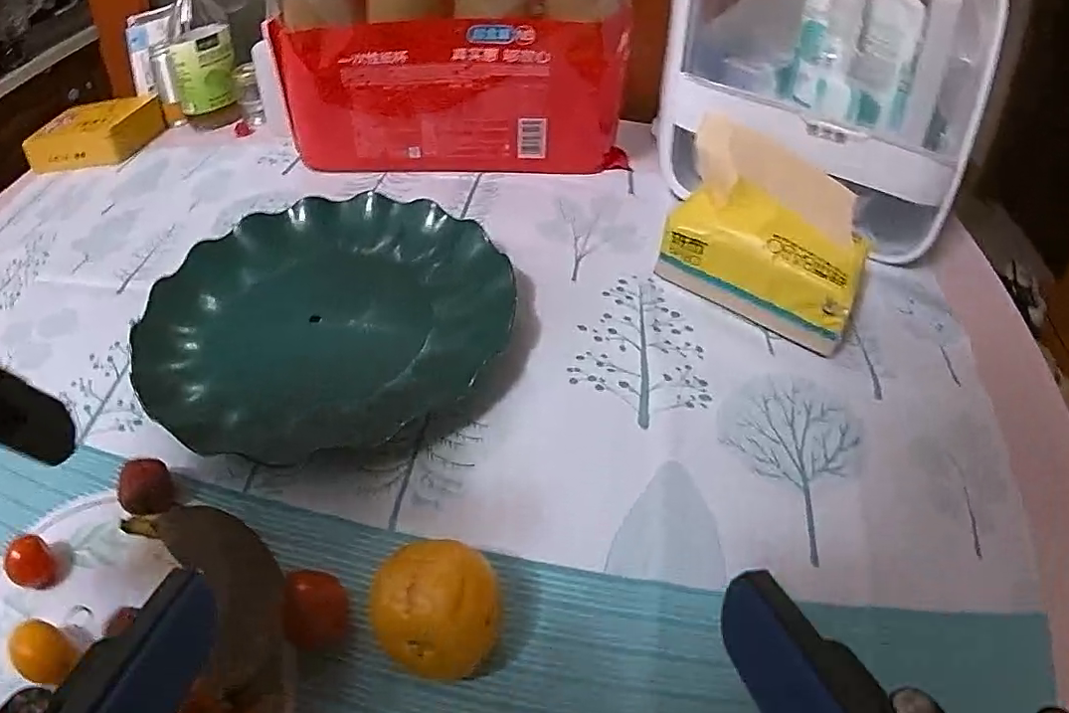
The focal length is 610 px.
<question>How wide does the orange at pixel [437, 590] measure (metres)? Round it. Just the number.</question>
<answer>0.05</answer>
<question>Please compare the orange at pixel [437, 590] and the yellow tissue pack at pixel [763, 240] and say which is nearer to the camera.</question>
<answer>orange</answer>
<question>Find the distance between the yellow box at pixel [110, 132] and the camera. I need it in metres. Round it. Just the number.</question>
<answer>0.55</answer>
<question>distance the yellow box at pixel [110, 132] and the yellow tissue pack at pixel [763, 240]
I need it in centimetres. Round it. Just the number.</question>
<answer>66</answer>
